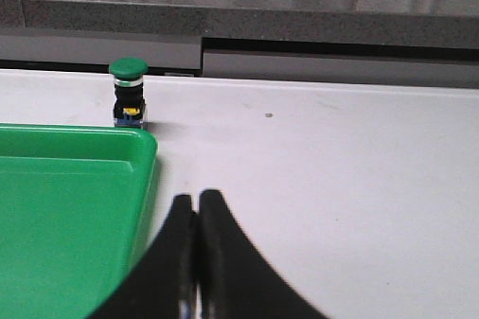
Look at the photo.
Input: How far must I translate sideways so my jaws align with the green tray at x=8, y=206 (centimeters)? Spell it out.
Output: Sixteen centimetres to the left
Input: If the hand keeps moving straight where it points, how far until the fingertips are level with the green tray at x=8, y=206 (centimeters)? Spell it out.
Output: Twenty-three centimetres
